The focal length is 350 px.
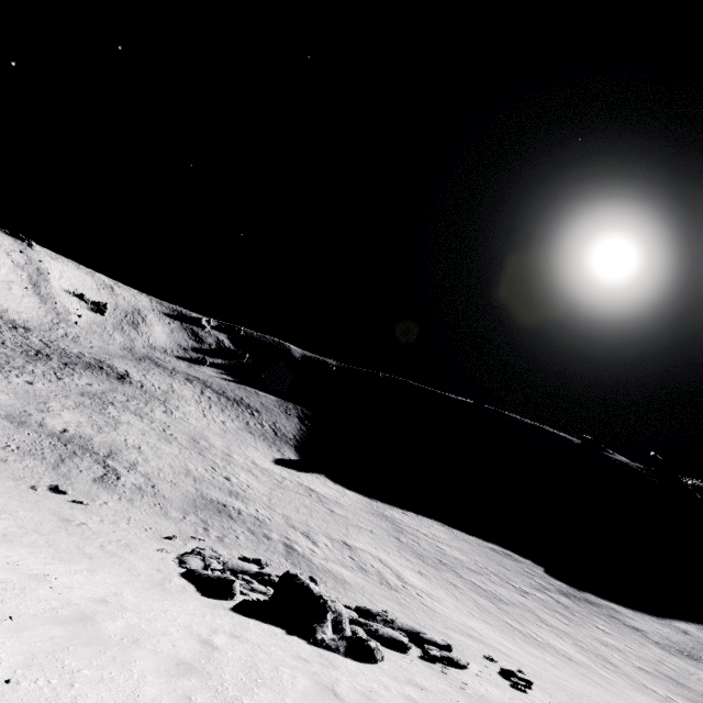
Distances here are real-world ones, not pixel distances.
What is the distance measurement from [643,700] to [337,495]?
29.9 m

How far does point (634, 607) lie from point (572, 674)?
93.5 ft

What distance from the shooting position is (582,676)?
18.6 metres

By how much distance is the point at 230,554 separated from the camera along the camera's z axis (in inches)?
643

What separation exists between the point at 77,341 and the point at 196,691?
7528 cm

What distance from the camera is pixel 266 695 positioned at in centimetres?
523

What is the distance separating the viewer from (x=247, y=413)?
6425 centimetres

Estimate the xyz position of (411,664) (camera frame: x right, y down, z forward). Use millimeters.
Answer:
(1601, 8356, 9398)

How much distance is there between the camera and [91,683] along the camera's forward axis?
13.4 ft

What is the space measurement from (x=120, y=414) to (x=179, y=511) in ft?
69.2

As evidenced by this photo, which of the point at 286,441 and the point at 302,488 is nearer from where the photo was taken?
the point at 302,488

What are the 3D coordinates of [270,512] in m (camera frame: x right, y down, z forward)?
(-5.91, 11.78, 25.73)

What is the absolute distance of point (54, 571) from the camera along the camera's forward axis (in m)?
7.68

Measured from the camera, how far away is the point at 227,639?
22.9ft

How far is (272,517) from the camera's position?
24703 mm

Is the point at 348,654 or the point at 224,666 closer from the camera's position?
the point at 224,666

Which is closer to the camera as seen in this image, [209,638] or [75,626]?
[75,626]

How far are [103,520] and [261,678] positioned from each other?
12.9 m

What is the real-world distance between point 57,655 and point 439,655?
10497 mm

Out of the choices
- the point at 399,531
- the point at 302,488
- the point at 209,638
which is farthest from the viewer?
the point at 302,488

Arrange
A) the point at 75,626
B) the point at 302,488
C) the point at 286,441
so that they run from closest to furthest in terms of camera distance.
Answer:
the point at 75,626 < the point at 302,488 < the point at 286,441

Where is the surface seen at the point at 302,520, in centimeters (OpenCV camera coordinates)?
(-372, 1284, 2677)

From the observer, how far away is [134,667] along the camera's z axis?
4.77 meters
